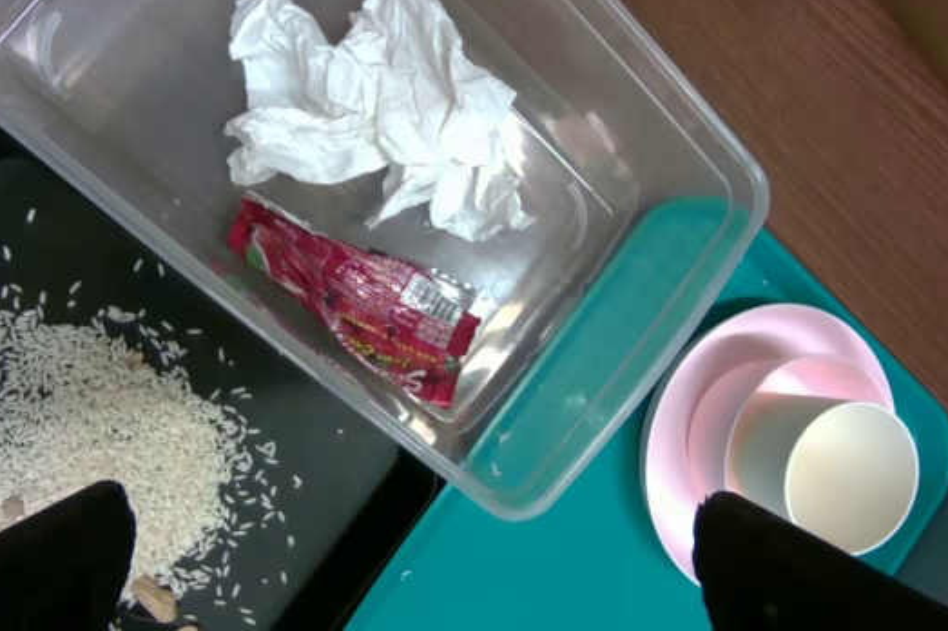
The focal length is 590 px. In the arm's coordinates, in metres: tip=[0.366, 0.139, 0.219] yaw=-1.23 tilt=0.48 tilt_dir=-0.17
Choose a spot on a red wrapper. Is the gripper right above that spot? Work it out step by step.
Red wrapper: pixel (388, 305)
Spot straight below the gripper: (330, 381)
Offset right in the picture: about 0.037 m
Offset up in the picture: about 0.025 m
Picture right, in the arm's axes = (cos(yaw), sin(yaw)) = (cos(-1.23), sin(-1.23)) = (0.334, -0.942)
Picture up, in the arm's axes = (-sin(yaw), cos(yaw)) = (0.942, 0.334)
Move = offset right * picture right + offset up * picture up = 0.037 * (0.334, -0.942) + 0.025 * (0.942, 0.334) = (0.036, -0.027) m
Goal = tip + move = (0.366, 0.139) + (0.036, -0.027) = (0.402, 0.112) m
Length of the move = sqrt(0.036^2 + (-0.027)^2) = 0.045 m
Lined up (within 0.02 m)? 0.045 >= 0.02, so no
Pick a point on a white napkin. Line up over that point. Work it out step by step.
White napkin: pixel (368, 104)
Spot straight below the gripper: (330, 381)
Offset right in the picture: about 0.021 m
Offset up in the picture: about 0.116 m
Picture right, in the arm's axes = (cos(yaw), sin(yaw)) = (cos(-1.23), sin(-1.23)) = (0.334, -0.942)
Picture up, in the arm's axes = (-sin(yaw), cos(yaw)) = (0.942, 0.334)
Move = offset right * picture right + offset up * picture up = 0.021 * (0.334, -0.942) + 0.116 * (0.942, 0.334) = (0.116, 0.019) m
Goal = tip + move = (0.366, 0.139) + (0.116, 0.019) = (0.482, 0.158) m
Length of the move = sqrt(0.116^2 + 0.019^2) = 0.118 m
Already lined up (within 0.02 m)? 0.118 >= 0.02, so no
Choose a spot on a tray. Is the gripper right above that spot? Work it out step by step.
Tray: pixel (570, 570)
Spot straight below the gripper: (330, 381)
Offset right in the picture: about 0.153 m
Offset up in the picture: about -0.137 m
Picture right, in the arm's axes = (cos(yaw), sin(yaw)) = (cos(-1.23), sin(-1.23)) = (0.334, -0.942)
Picture up, in the arm's axes = (-sin(yaw), cos(yaw)) = (0.942, 0.334)
Move = offset right * picture right + offset up * picture up = 0.153 * (0.334, -0.942) + (-0.137) * (0.942, 0.334) = (-0.078, -0.190) m
Goal = tip + move = (0.366, 0.139) + (-0.078, -0.190) = (0.288, -0.051) m
Length of the move = sqrt((-0.078)^2 + (-0.190)^2) = 0.205 m
Lined up (within 0.02 m)? 0.205 >= 0.02, so no
